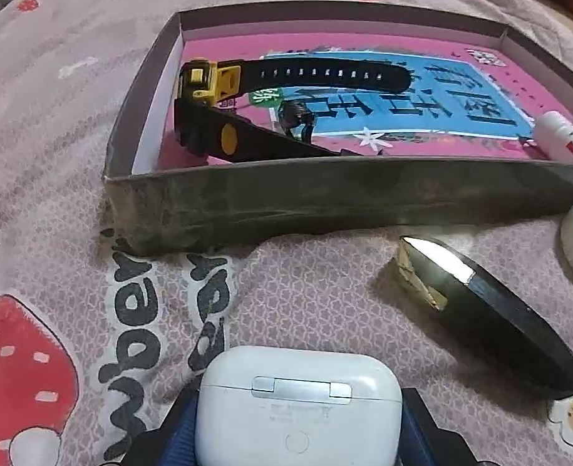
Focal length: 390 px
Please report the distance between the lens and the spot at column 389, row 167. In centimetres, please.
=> The camera is 12.9 cm from the spot at column 389, row 167.
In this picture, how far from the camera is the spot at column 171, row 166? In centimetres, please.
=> 17.3 cm.
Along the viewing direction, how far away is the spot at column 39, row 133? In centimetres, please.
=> Looks like 20.0 cm.
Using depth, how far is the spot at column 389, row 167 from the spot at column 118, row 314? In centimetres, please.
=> It's about 10.7 cm.
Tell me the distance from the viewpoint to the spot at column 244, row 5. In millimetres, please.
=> Somewhere near 277 mm.
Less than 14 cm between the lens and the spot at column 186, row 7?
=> nope
